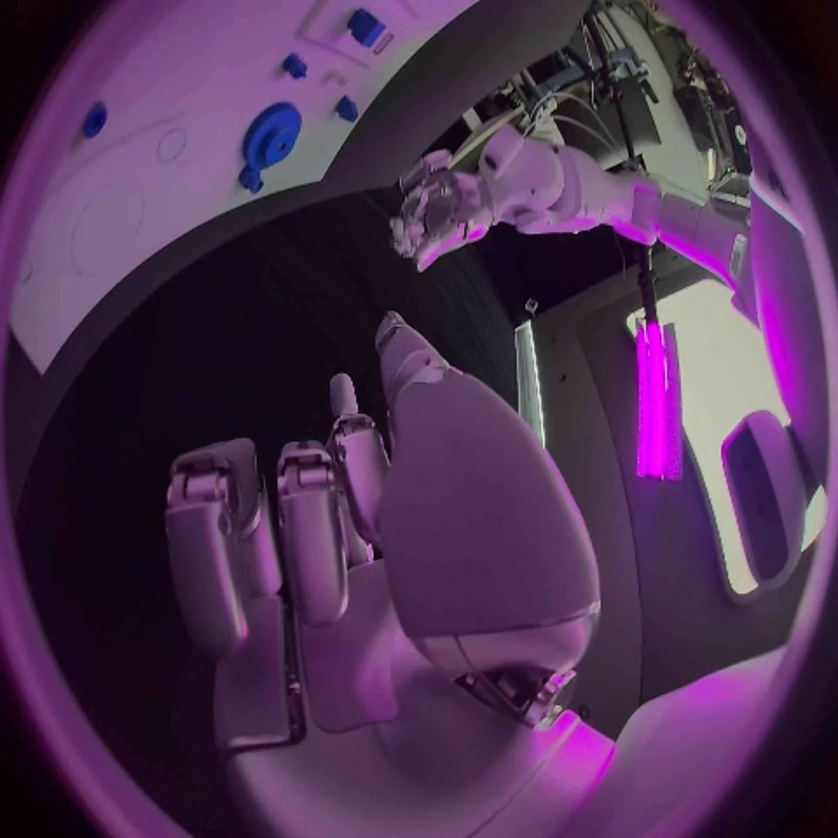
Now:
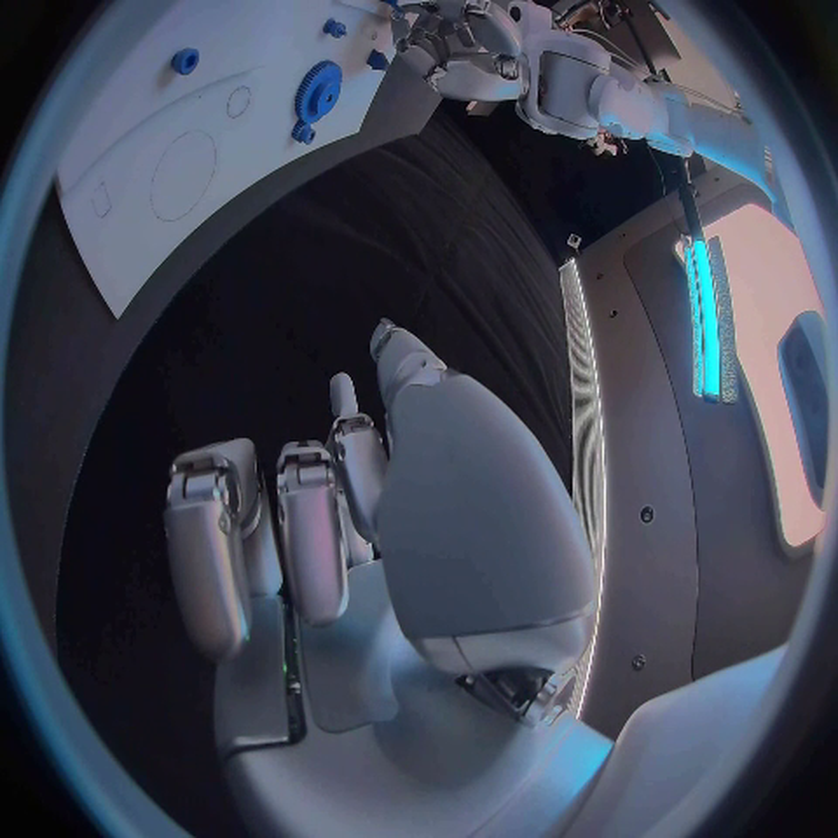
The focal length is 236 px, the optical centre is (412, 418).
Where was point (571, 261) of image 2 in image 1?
[527, 323]
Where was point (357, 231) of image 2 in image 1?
[315, 271]
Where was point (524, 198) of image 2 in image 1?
[489, 258]
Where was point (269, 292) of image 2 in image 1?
[215, 324]
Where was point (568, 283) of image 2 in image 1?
[522, 345]
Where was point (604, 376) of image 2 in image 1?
[551, 437]
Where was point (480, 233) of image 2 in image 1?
[441, 288]
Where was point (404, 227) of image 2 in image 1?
[364, 274]
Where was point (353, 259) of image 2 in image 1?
[307, 301]
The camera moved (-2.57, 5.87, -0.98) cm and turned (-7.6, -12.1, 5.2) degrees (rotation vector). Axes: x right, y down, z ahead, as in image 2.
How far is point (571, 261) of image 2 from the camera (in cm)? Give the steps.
Match in image 1: (527, 323)
Lens distortion: too large to triangulate
Depth ≈ 241.5 cm
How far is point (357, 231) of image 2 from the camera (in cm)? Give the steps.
Match in image 1: (315, 271)
Lens distortion: too large to triangulate
Depth ≈ 73.9 cm
